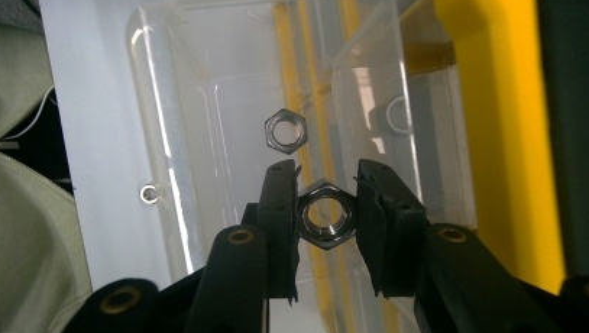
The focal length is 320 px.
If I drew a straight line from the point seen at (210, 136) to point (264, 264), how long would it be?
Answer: It's about 32.6 cm.
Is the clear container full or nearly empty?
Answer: Nearly empty
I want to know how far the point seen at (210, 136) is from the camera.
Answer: Depth: 37.1 cm.
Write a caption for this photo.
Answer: A black gripper holds a metal hex nut above a clear plastic container with another nut below.
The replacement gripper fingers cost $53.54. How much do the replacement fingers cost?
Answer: $53.54
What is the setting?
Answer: A clear plastic container with yellow parts sits on a pale surface, seen from above.
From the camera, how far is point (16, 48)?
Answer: Point (16, 48) sits about 39.6 cm away.
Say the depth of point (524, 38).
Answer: Depth: 7.7 cm.
